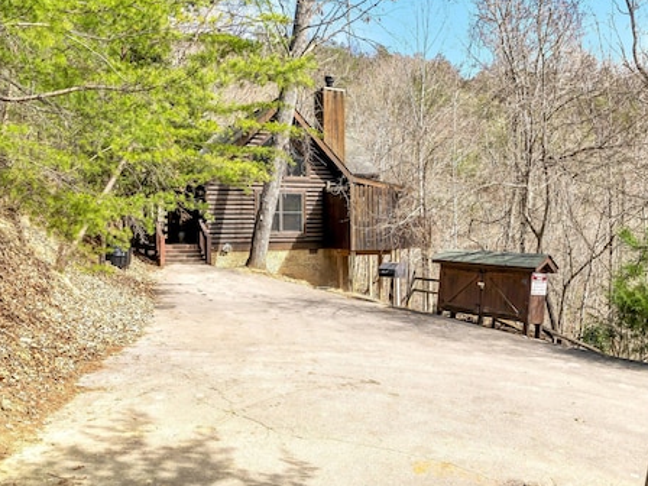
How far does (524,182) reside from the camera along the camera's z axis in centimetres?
1773

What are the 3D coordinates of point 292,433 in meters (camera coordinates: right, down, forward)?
(-0.32, 1.97, 6.28)

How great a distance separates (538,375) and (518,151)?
36.8 feet

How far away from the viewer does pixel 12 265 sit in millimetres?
10282

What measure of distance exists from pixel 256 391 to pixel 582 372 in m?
6.01

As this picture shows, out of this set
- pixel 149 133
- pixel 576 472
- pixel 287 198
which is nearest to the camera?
pixel 576 472

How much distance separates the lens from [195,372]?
27.6 ft

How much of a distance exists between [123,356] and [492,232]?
82.6 feet

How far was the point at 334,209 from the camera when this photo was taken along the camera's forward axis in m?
26.2

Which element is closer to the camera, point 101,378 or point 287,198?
point 101,378

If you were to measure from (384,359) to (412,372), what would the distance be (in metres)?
0.91

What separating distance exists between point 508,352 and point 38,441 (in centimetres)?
886

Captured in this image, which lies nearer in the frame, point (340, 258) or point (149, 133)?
point (149, 133)

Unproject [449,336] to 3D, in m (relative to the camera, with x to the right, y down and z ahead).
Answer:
(2.77, 2.05, 13.20)

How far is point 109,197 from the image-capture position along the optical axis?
8.47 metres

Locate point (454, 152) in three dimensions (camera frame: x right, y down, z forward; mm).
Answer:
(6404, -4424, 28881)

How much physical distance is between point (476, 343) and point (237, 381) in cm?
629

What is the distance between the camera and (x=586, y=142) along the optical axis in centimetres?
2488

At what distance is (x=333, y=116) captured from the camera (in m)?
27.1

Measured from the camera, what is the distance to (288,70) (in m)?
10.9

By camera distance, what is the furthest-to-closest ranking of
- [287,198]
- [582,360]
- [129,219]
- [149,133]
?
[287,198], [129,219], [582,360], [149,133]

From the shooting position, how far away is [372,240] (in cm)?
2526

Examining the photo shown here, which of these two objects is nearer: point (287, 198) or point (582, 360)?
point (582, 360)
